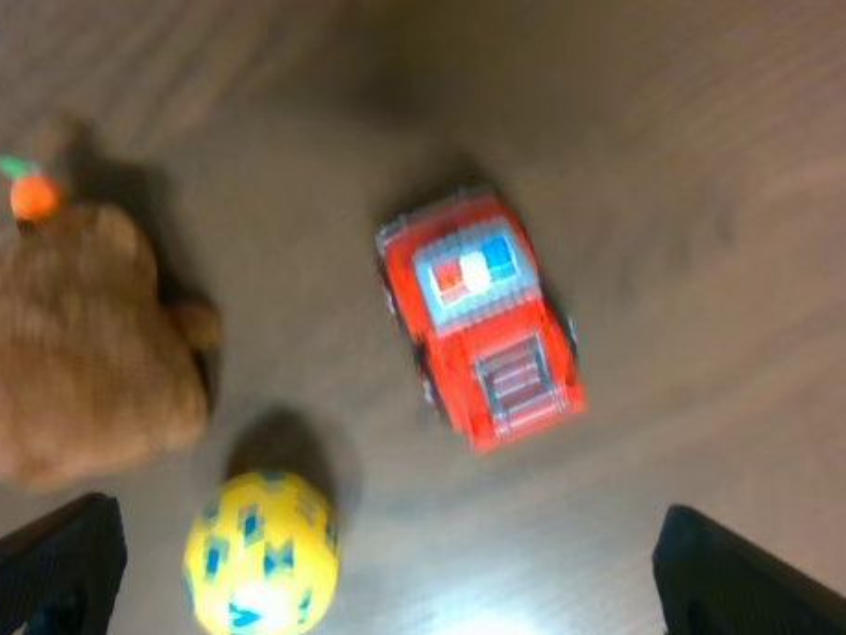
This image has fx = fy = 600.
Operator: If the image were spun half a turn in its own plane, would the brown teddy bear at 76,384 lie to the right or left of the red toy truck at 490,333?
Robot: Right
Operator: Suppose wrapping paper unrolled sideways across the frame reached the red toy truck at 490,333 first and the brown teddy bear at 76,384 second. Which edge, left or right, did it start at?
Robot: Right
